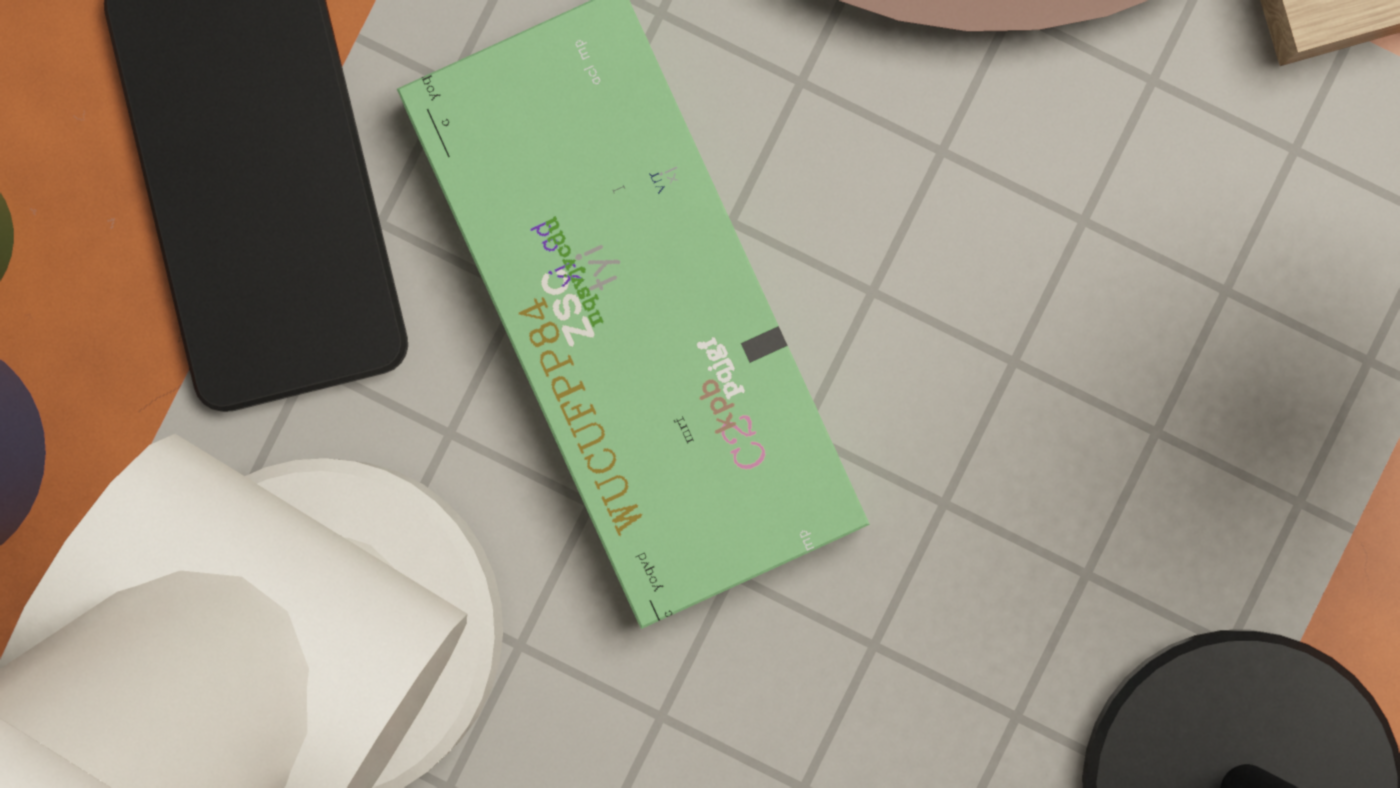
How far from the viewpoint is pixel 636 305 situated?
2.450ft

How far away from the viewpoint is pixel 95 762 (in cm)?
46.8

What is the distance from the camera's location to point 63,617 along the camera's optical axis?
0.575m

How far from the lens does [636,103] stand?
2.459ft

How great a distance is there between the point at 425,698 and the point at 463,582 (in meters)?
0.090

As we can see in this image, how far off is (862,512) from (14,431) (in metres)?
0.268

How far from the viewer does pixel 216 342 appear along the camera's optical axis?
76.4 centimetres

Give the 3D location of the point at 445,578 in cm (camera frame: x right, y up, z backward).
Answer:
(-7.9, -5.7, -73.3)

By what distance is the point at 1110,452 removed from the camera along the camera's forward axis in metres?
0.766

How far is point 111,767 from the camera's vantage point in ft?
1.546

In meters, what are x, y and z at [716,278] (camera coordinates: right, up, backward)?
(0.005, 0.037, -0.747)

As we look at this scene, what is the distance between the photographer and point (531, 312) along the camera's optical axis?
74.7cm

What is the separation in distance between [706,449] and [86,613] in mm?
242

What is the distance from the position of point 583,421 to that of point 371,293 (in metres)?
0.083

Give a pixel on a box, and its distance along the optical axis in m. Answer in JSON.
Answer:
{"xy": [632, 308], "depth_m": 0.747}
